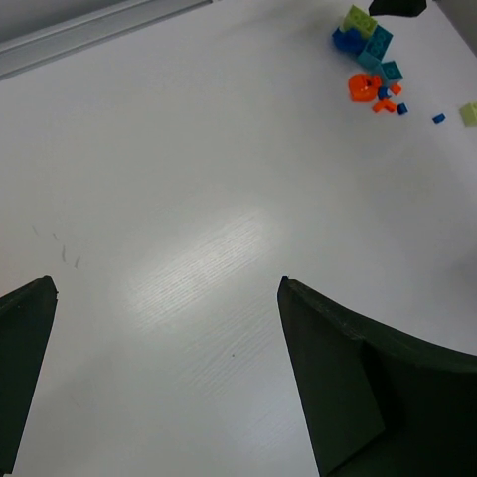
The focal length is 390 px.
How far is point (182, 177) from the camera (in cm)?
47.2
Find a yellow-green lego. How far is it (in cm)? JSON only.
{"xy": [475, 113], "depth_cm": 59.7}
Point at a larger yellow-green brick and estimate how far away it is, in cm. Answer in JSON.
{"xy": [356, 19], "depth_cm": 58.0}
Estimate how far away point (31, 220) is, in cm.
41.8
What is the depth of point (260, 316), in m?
0.452
